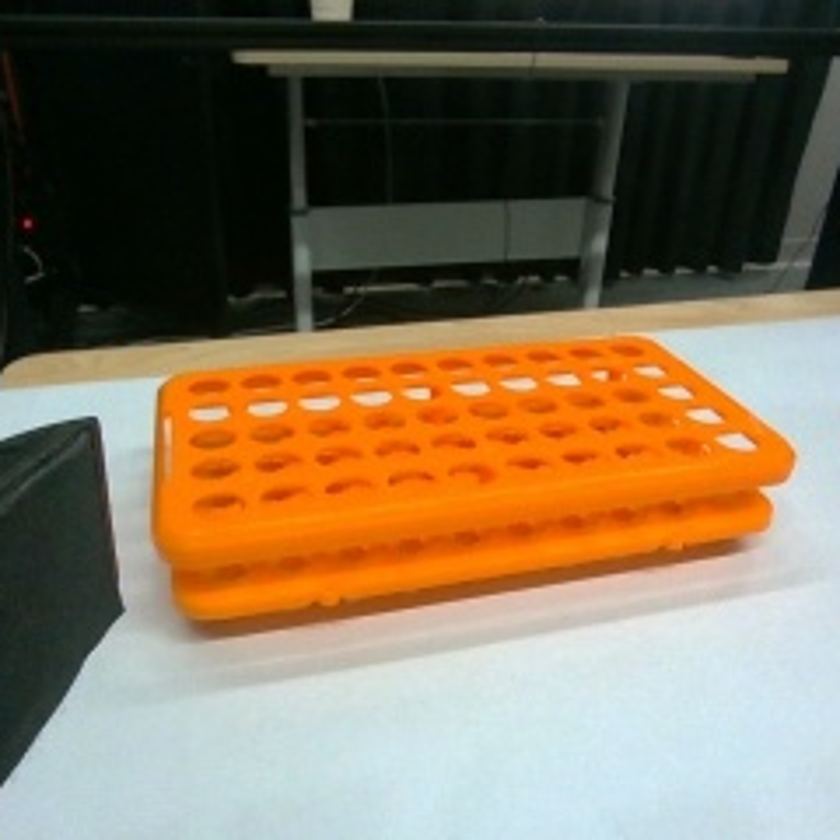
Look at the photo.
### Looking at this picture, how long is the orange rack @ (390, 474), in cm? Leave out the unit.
24.2

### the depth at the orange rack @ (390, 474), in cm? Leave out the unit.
27.8

